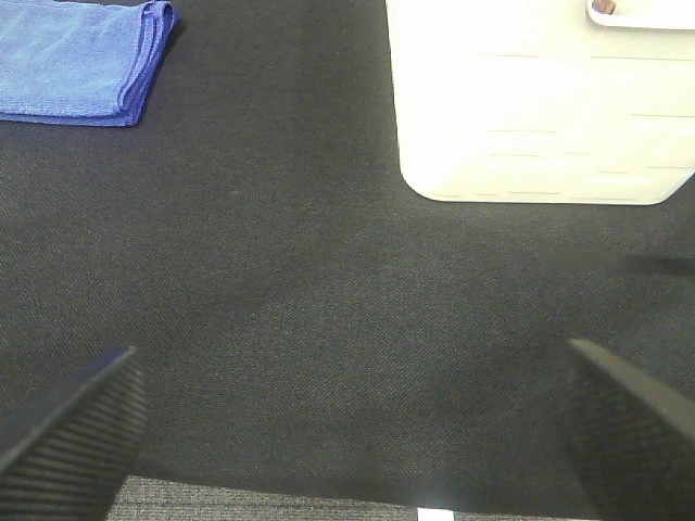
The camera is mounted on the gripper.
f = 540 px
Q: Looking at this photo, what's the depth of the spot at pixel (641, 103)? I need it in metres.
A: 0.307
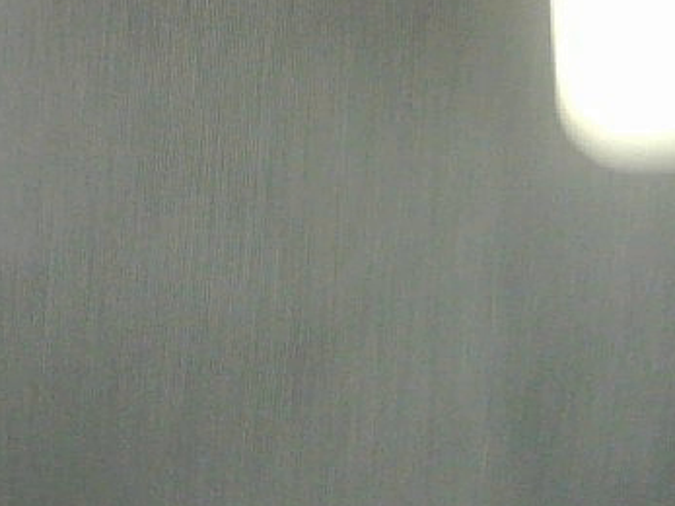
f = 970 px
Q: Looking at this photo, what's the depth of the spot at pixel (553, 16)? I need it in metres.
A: 0.404
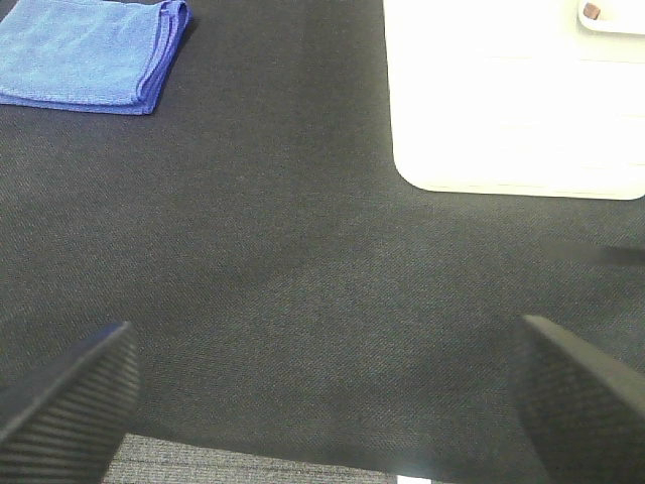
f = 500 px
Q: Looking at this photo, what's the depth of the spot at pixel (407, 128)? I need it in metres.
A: 0.369
